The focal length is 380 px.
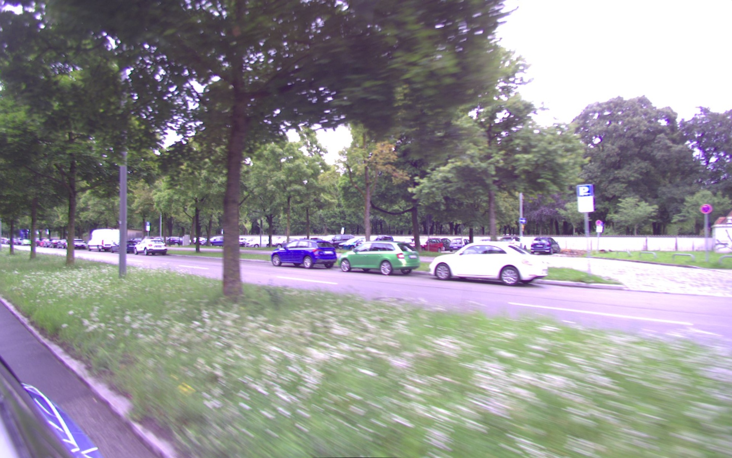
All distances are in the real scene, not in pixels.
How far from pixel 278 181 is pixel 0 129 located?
44.7 ft

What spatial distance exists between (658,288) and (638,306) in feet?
17.1

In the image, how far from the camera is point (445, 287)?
41.0ft

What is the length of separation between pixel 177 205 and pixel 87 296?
26.5m

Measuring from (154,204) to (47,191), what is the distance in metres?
21.6

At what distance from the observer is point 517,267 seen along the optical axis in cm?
1259

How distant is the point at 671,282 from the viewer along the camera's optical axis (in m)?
14.0

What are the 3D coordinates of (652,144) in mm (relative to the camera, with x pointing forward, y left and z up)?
(47949, -36761, 10186)

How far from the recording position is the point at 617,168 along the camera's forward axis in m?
53.4

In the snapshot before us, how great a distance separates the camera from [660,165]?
49.7 metres

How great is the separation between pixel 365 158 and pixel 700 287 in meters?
14.9

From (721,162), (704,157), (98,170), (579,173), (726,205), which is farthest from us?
(704,157)

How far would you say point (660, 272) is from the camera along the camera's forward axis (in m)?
16.9

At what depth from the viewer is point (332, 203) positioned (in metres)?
34.5

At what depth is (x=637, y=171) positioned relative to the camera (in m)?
48.0

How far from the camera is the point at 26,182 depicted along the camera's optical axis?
632 inches

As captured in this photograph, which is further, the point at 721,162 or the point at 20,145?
the point at 721,162

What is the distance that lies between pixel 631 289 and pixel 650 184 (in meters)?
50.9

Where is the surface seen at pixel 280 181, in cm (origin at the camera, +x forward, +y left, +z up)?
(2396, 502, 281)

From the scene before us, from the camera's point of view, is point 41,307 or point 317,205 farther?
point 317,205

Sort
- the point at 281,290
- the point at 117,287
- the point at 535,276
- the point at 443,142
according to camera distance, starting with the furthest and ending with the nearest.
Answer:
the point at 535,276, the point at 281,290, the point at 117,287, the point at 443,142

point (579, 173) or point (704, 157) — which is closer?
point (579, 173)

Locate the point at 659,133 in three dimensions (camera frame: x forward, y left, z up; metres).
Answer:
(47.46, -37.33, 11.45)
